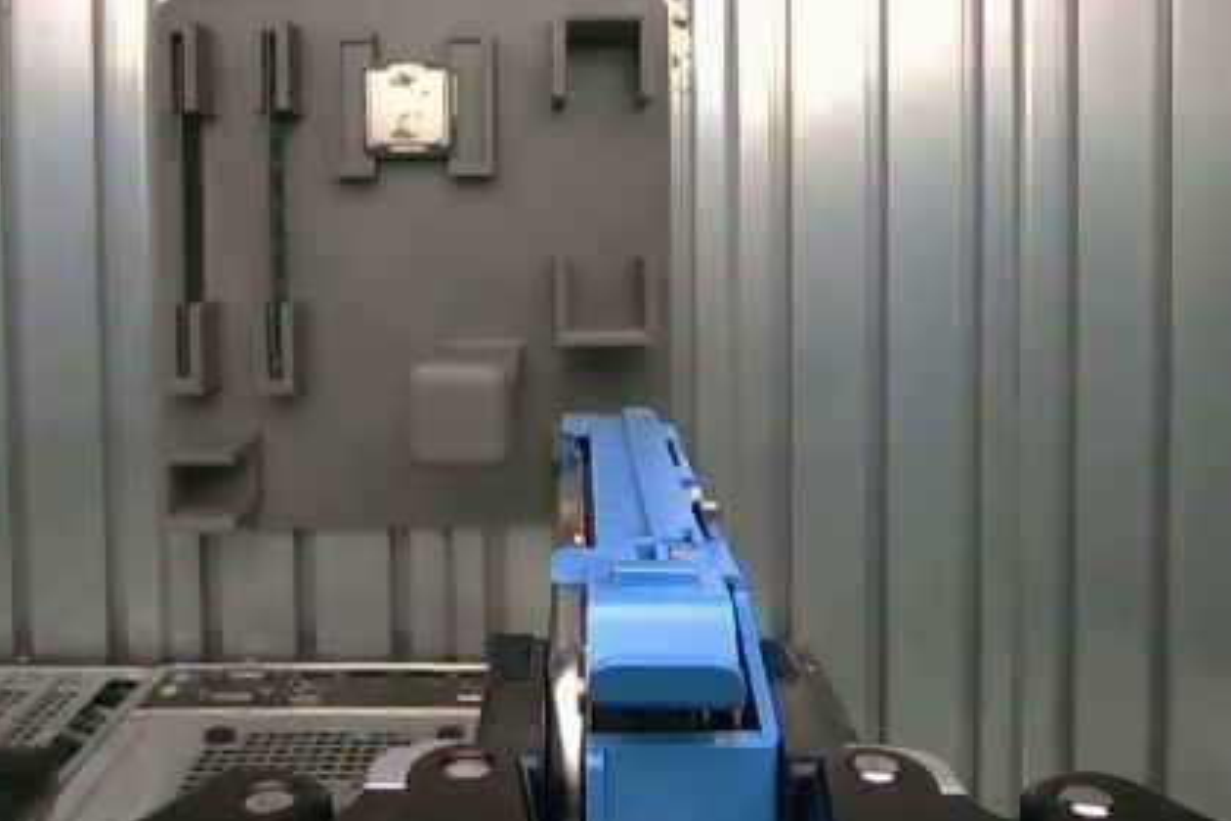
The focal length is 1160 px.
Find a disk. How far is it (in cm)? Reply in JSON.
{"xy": [631, 511], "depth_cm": 18.7}
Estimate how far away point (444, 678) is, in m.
0.461
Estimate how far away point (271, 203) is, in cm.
46.0
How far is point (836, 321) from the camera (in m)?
0.481
